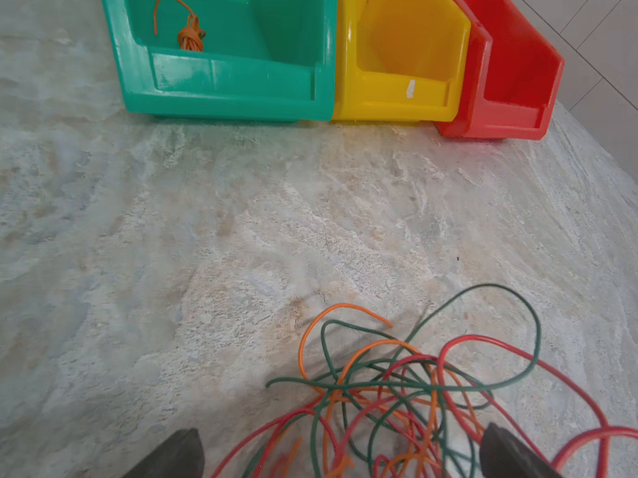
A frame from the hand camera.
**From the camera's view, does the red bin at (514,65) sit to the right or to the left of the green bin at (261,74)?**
Right

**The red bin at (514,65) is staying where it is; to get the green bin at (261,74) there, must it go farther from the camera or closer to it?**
Farther

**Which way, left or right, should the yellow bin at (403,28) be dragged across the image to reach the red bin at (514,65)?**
Right

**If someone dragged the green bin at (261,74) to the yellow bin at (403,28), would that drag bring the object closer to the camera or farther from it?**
Farther

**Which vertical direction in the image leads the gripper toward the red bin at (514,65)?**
Up

